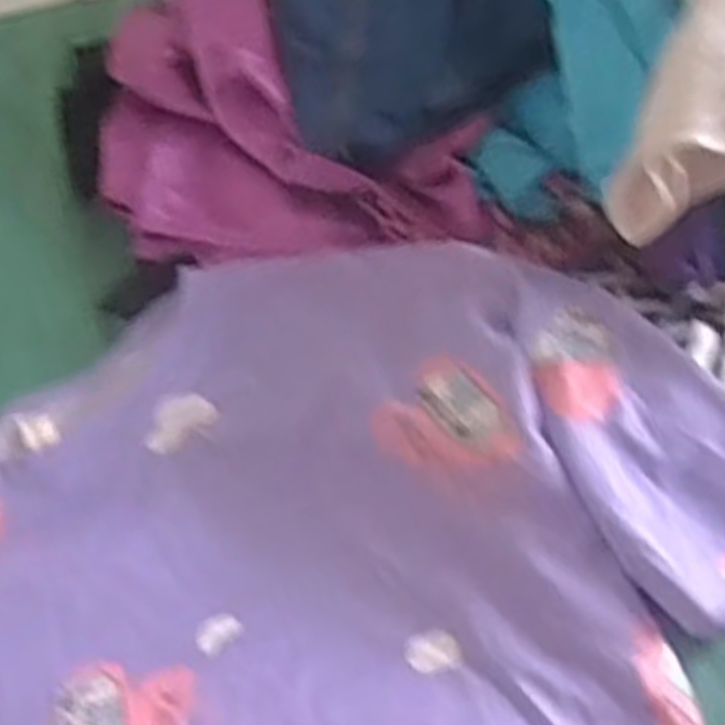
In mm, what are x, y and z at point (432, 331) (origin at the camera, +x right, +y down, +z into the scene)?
(34, -15, 523)

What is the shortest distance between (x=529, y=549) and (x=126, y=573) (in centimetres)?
19.0

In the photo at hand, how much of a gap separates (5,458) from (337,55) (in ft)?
0.95

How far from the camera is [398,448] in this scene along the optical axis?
20.25 inches

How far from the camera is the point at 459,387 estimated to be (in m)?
0.50

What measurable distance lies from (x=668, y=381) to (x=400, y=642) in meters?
0.17

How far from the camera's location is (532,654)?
47.7 cm

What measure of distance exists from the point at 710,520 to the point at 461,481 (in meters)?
0.11

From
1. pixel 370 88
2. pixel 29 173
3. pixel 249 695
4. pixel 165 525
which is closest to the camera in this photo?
pixel 249 695

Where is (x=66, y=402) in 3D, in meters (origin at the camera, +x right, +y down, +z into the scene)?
(-0.153, 0.021, 0.562)

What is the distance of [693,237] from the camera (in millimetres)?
536

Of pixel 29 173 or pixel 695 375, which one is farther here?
pixel 29 173

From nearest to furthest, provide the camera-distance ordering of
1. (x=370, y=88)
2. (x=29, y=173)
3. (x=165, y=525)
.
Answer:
(x=165, y=525) < (x=370, y=88) < (x=29, y=173)

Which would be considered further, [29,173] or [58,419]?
[29,173]

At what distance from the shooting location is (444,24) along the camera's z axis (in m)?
0.61

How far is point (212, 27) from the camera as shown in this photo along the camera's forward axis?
63.6cm

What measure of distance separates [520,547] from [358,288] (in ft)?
0.51

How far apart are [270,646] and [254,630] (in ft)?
0.04

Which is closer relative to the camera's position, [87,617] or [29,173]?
[87,617]

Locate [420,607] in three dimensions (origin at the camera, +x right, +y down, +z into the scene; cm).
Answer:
(2.7, 11.1, 49.7)

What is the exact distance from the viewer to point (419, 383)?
0.51m

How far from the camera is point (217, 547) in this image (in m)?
0.52

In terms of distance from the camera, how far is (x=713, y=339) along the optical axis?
53.2 centimetres
